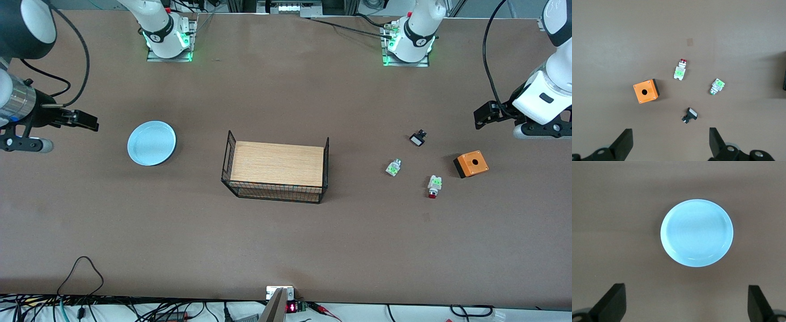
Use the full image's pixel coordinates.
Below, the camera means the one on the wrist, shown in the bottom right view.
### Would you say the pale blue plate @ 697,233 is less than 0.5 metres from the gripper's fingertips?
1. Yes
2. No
1

